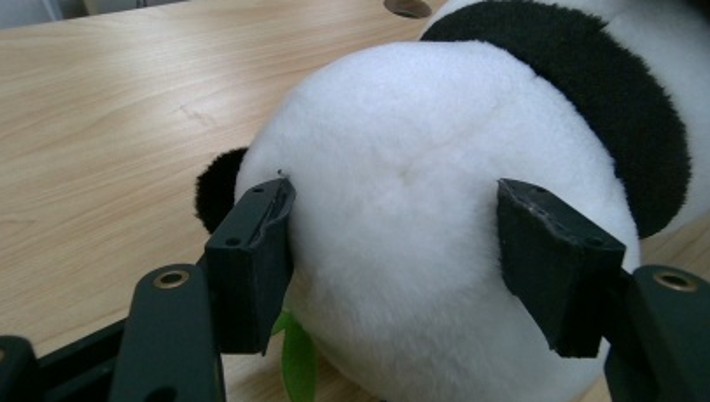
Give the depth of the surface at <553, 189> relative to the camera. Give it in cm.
9.2 cm
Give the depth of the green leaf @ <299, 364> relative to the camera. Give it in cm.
15.0 cm
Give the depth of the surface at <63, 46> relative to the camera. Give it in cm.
27.1 cm
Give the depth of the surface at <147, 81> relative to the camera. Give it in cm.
25.7 cm
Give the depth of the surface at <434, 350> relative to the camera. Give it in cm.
8.5 cm
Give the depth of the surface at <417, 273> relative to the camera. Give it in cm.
8.5 cm
